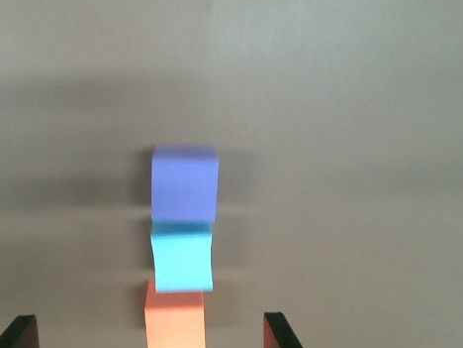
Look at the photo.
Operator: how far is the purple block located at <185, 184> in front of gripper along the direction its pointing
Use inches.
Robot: 7.7 in
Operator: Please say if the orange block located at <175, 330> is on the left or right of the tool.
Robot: right
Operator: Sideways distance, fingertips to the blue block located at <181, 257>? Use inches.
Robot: right by 0.7 in
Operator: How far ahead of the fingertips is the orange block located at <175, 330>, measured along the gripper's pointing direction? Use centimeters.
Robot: 22.7 cm
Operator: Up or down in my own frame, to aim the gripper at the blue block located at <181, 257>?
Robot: down
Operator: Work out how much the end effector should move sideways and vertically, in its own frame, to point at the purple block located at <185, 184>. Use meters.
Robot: right by 0.021 m, up by 0.033 m
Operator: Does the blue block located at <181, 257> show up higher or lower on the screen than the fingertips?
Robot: higher
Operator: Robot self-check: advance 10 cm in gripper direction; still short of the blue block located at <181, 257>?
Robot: yes
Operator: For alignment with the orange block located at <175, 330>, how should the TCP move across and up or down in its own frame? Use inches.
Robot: right by 0.5 in, down by 5.0 in
